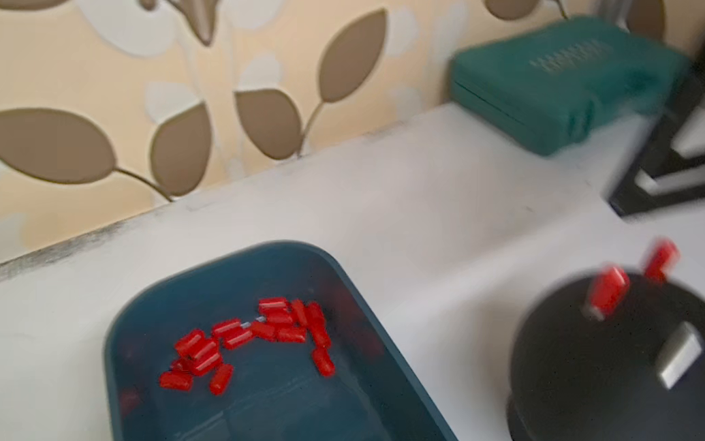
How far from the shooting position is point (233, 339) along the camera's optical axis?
0.348 meters

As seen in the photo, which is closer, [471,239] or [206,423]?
[206,423]

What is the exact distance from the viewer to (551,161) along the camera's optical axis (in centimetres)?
52.9

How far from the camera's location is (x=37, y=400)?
0.324 meters

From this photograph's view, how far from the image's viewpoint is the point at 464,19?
62.1 cm

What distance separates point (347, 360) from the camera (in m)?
0.335

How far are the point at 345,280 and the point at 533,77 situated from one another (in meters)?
0.380

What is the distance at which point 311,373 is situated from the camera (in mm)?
332

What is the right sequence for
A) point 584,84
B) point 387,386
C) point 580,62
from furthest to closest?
1. point 580,62
2. point 584,84
3. point 387,386

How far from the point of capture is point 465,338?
0.354 m

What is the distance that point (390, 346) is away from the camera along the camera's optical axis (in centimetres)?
27.7

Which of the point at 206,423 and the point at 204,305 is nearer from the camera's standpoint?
the point at 206,423

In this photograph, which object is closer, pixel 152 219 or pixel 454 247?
pixel 454 247

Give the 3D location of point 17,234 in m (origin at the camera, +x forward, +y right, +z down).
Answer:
(0.457, -0.344, 0.015)

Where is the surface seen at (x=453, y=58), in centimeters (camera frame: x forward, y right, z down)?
(63.1, 13.3, -19.7)

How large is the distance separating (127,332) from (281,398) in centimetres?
11.4

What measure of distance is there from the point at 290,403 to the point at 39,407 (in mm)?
188

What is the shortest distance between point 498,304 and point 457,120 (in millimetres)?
291

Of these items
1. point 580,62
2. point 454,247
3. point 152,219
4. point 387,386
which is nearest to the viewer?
point 387,386

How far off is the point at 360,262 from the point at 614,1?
1.935ft

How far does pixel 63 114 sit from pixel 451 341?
0.399 m

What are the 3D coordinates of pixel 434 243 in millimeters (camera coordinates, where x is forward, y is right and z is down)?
(437, 77, 23)

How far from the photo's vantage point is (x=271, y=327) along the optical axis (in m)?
0.354
